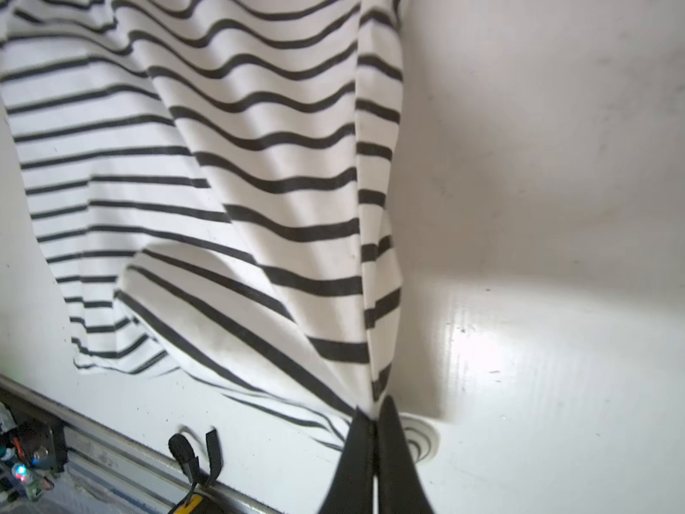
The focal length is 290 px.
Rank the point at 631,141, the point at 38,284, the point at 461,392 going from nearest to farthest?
the point at 631,141 → the point at 461,392 → the point at 38,284

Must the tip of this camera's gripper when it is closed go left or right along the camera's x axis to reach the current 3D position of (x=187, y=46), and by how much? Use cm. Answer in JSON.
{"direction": "left", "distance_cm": 9.3}

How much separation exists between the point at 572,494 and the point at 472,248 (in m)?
0.14

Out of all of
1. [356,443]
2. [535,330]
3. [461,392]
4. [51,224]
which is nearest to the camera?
[356,443]

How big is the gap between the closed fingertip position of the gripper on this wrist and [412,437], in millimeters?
109

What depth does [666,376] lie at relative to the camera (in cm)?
11.7

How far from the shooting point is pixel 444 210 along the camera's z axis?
0.15m

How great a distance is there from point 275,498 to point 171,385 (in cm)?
12.6

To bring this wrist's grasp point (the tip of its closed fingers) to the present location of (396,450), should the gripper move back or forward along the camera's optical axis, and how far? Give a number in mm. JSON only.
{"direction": "back", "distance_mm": 25}

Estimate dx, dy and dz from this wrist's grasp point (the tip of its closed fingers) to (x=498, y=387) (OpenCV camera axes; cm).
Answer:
(7.7, 1.9, 5.6)

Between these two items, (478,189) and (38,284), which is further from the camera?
(38,284)

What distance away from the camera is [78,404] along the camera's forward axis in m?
0.35

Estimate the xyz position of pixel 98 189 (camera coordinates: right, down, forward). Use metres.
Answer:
(-0.173, -0.046, 0.227)

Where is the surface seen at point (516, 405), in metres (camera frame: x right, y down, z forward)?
(0.095, 0.076, 0.149)

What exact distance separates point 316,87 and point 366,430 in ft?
0.47

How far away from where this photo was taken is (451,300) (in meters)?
0.15

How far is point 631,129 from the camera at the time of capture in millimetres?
108

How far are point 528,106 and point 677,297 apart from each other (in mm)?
103

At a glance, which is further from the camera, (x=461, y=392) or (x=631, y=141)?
(x=461, y=392)

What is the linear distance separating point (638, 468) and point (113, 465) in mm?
446

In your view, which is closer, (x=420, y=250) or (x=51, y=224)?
(x=420, y=250)

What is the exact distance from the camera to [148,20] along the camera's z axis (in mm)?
168

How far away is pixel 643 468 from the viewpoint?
12.8cm

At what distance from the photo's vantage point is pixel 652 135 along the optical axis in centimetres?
10.5

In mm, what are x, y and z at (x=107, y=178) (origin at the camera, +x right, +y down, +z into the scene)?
(-161, -52, 218)

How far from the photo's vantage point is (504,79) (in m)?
0.12

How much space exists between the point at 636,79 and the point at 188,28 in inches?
8.56
